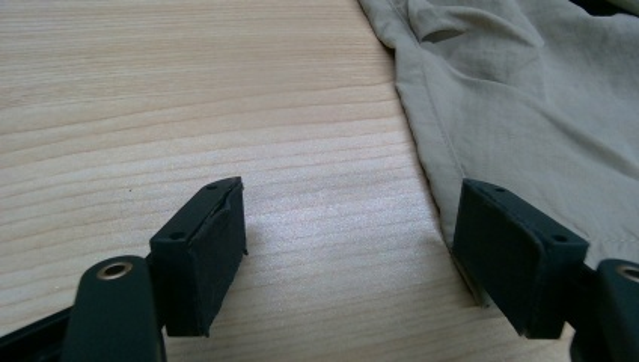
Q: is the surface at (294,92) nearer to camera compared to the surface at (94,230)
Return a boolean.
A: False
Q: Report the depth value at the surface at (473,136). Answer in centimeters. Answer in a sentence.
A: The z-distance from the camera to the surface at (473,136) is 15.7 centimetres.
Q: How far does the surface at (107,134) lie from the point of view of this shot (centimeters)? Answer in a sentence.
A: Relative to the camera, the surface at (107,134) sits at a depth of 14.2 centimetres.
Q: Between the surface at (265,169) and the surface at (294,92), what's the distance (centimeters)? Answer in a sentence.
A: The actual distance between the surface at (265,169) and the surface at (294,92) is close to 4.5 centimetres.
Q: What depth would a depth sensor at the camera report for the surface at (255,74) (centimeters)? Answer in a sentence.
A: The distance between the camera and the surface at (255,74) comes out to 16.6 centimetres.
